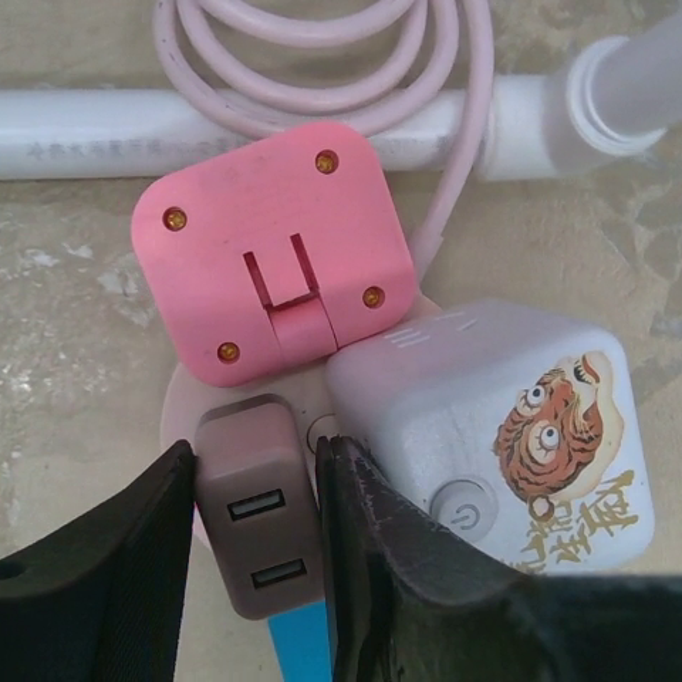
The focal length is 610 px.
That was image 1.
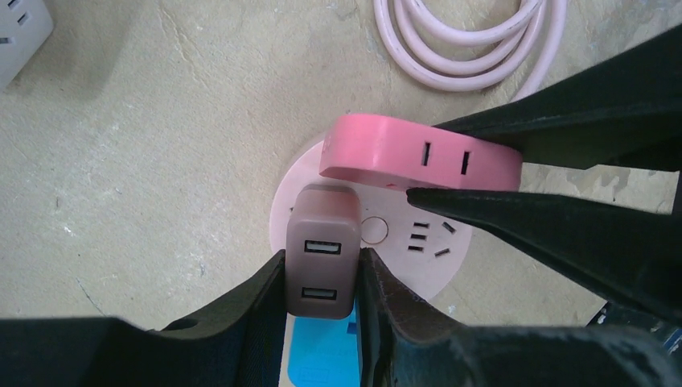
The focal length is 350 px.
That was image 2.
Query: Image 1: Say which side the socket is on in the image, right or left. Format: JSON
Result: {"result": "left"}
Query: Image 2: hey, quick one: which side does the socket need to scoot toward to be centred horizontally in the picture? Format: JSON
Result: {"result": "right"}
